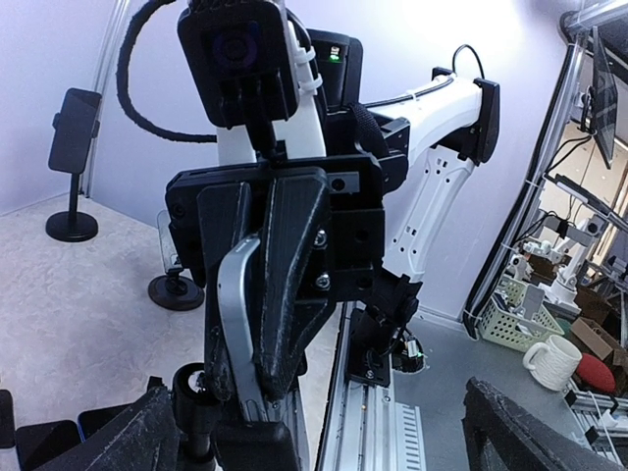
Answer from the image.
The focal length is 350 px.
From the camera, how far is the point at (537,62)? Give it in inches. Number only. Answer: 21.9
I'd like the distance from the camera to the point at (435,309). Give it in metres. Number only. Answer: 0.748
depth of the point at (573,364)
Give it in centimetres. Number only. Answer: 53.4
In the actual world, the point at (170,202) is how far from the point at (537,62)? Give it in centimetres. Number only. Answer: 75.5
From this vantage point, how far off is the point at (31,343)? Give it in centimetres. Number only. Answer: 30.9
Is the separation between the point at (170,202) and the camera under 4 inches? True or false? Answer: False
